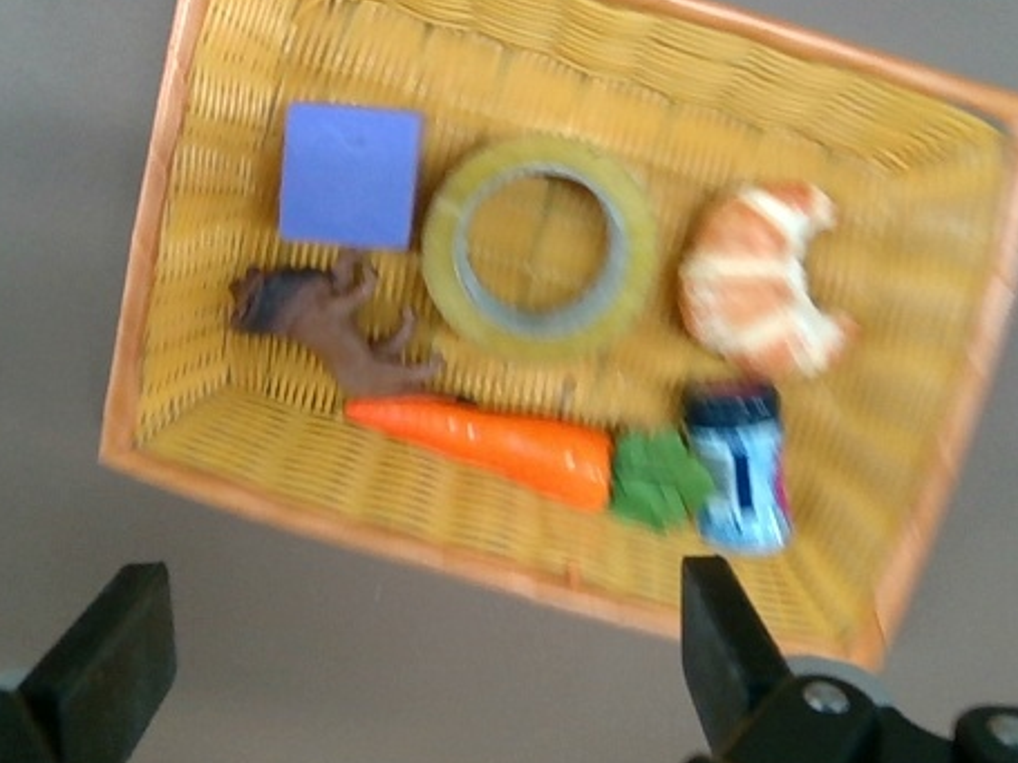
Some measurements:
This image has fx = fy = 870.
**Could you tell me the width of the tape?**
About 0.117 m.

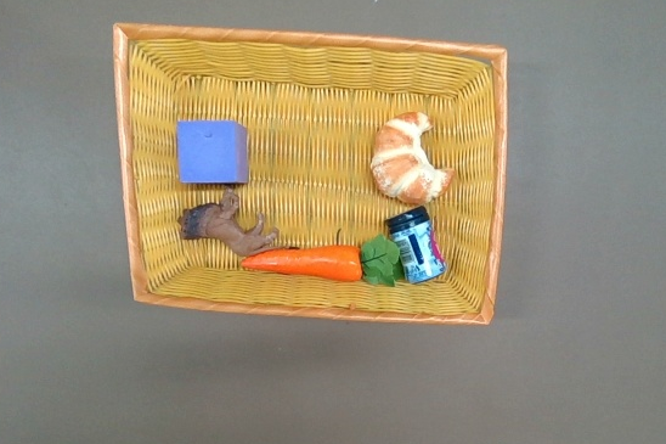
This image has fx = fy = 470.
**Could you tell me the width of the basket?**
About 0.394 m.

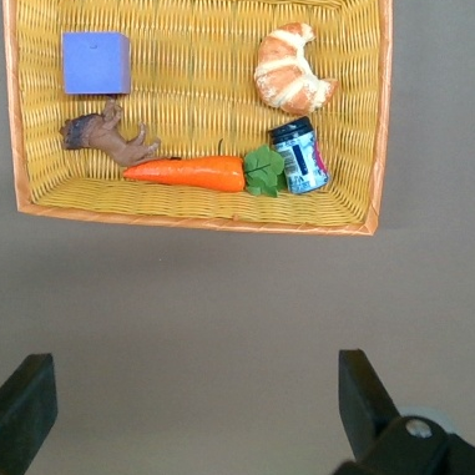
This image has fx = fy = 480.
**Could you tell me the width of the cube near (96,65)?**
About 0.067 m.

